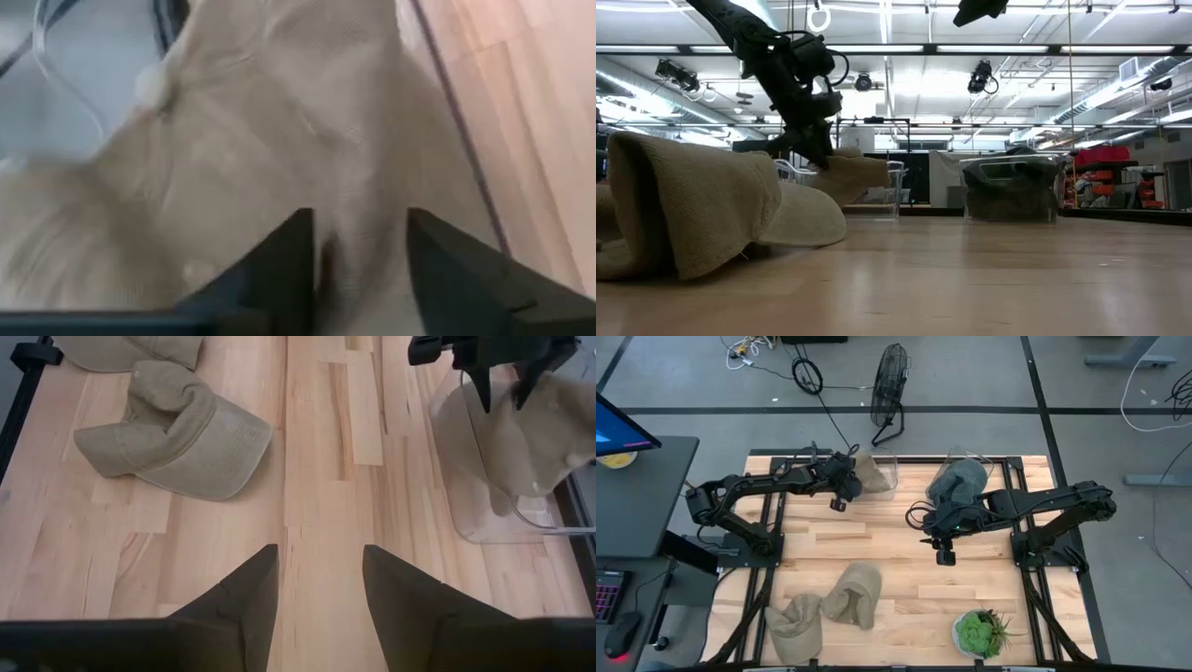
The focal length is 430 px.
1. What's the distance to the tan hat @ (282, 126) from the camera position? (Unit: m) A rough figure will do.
About 0.14m.
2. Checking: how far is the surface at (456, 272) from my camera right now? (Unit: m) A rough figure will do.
0.07m.
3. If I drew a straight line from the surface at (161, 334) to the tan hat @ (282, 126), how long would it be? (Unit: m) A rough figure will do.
Straight line: 0.11m.
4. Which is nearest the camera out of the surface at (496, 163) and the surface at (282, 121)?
The surface at (282, 121) is nearer the lens.
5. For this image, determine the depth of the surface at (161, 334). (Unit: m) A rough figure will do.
Depth: 0.04m.
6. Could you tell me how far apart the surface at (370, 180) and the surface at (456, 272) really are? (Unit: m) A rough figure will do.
Just about 0.04m.
